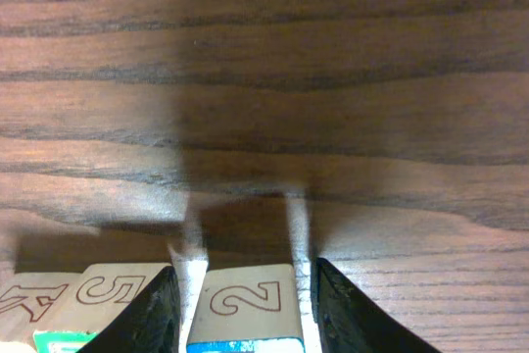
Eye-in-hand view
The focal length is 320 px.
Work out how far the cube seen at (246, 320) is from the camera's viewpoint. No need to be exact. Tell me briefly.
3 in.
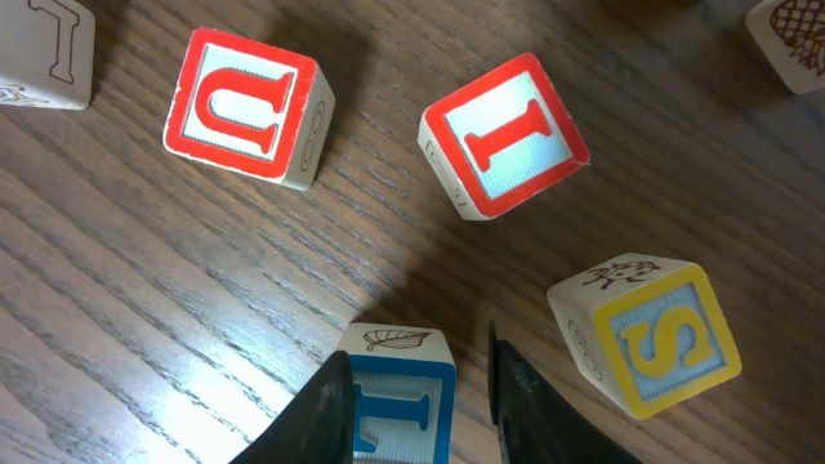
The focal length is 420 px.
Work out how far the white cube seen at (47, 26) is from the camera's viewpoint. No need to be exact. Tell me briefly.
4 in.
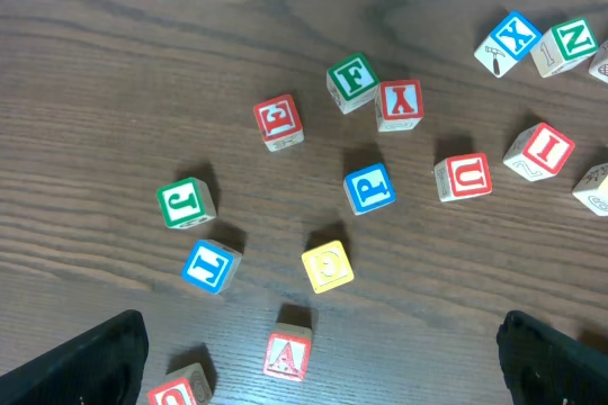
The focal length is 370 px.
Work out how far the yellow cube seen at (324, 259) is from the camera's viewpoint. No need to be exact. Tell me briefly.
10 in.
